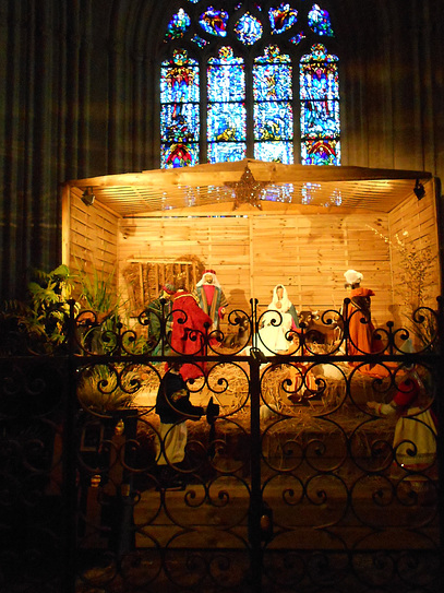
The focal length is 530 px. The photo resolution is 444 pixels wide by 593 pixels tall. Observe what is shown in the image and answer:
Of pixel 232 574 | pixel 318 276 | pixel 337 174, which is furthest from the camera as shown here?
pixel 318 276

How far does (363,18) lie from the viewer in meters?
10.1

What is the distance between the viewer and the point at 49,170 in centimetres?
869

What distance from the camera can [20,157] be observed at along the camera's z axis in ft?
27.4

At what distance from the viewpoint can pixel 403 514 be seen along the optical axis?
15.2 feet

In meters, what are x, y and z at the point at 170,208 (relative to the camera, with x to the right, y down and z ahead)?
(-0.93, -1.60, 9.62)

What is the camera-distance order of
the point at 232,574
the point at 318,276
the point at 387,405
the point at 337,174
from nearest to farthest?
the point at 232,574 < the point at 387,405 < the point at 337,174 < the point at 318,276

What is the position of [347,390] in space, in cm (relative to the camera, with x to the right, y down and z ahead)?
(75, 56, 319)

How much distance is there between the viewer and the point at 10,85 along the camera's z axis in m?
8.28

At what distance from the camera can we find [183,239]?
9.85m

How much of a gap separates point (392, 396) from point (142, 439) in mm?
3079

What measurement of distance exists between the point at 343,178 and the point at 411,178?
974 millimetres

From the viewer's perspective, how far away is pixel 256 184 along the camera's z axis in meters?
7.82

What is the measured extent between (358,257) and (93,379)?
5.38 meters

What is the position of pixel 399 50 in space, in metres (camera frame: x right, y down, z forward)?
(3.26, -4.51, 9.57)

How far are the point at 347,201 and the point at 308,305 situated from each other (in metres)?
1.98

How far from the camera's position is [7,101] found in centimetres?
822

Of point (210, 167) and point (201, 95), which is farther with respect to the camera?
point (201, 95)

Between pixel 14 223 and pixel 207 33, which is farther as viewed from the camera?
pixel 207 33

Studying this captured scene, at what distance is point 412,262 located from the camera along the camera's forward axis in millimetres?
8348

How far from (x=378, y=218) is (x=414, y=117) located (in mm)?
1896

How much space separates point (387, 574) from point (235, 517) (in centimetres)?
141

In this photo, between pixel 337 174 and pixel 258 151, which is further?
pixel 258 151
